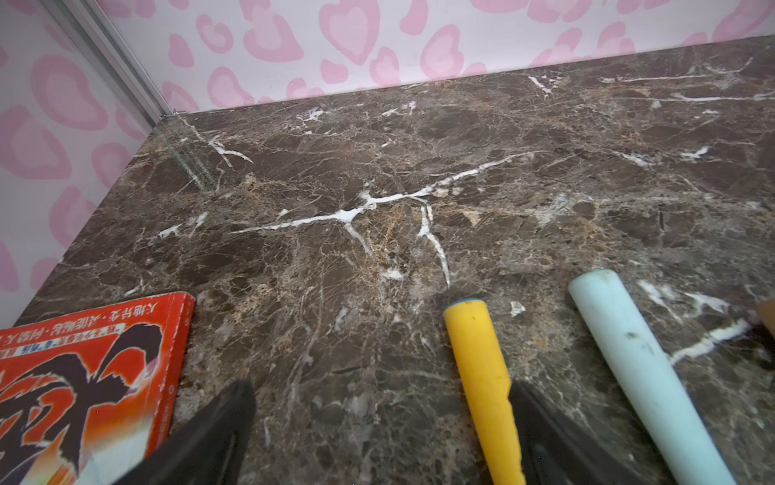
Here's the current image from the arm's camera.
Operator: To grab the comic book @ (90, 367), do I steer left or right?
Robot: left
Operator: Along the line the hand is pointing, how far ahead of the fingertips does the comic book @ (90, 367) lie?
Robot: about 51mm
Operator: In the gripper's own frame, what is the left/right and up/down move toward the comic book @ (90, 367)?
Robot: 174mm left and 49mm down
